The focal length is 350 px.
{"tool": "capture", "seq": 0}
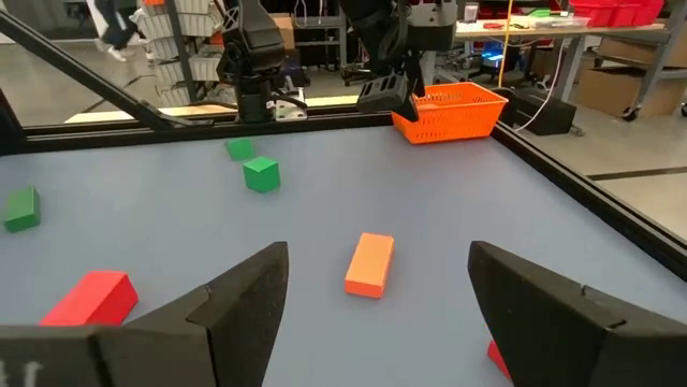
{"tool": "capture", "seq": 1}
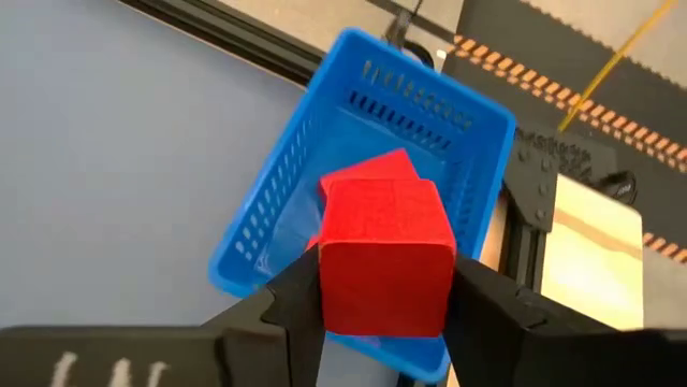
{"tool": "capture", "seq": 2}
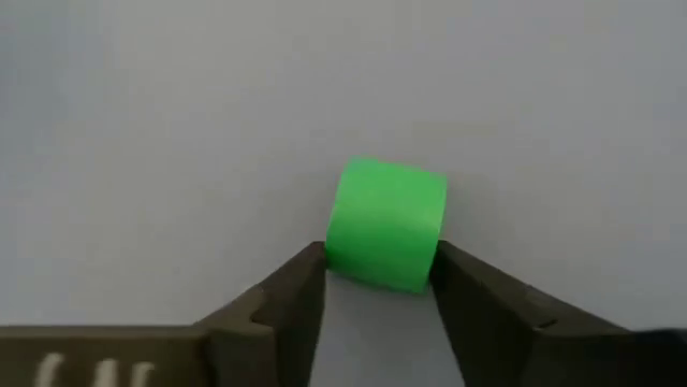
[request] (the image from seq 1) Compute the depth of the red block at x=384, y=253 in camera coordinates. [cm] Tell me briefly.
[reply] 7.9 centimeters from the camera.
